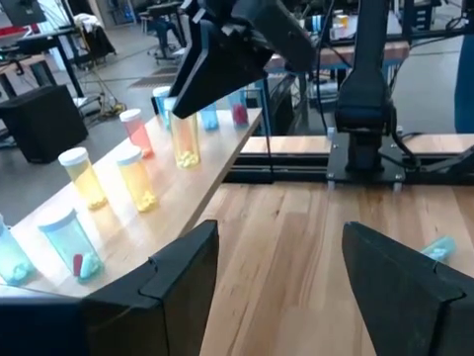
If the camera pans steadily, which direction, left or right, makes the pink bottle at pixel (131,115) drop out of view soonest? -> right
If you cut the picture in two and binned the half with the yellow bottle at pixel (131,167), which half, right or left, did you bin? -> left
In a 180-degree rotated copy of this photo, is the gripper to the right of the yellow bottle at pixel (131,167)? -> no
